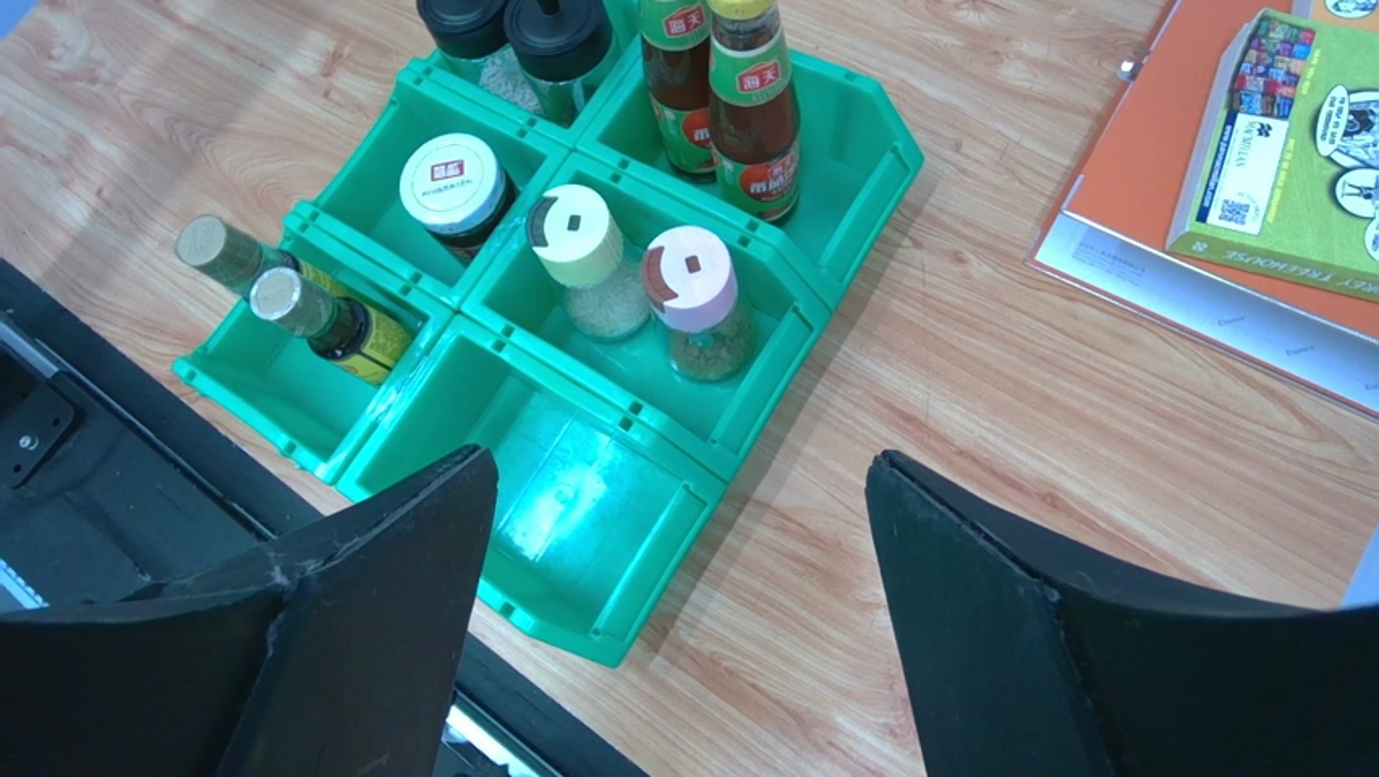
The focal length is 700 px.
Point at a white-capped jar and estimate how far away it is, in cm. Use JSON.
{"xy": [457, 190], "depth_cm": 40.4}
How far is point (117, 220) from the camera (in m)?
0.565
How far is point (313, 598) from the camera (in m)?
0.079
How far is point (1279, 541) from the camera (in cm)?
37.9
